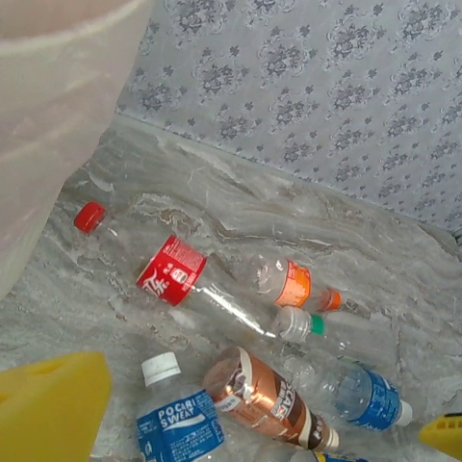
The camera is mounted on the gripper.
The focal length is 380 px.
On the horizontal axis of the image, the gripper is positioned relative to the Pocari Sweat bottle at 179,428 on the right.
For the white cap at 162,366 to end up where the Pocari Sweat bottle at 179,428 is, the camera-frame move is 2 cm to the right, 4 cm down and 3 cm back.
